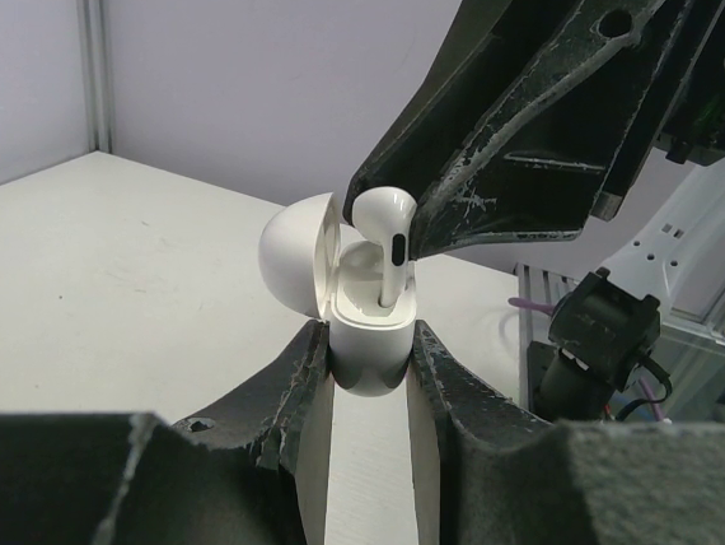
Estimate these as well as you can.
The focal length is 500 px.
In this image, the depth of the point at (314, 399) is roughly 0.097 m.
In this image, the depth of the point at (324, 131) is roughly 0.753 m.
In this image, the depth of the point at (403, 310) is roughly 0.117 m.
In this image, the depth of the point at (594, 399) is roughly 0.454 m.
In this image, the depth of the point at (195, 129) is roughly 0.802 m.
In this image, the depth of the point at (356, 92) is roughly 0.715 m.
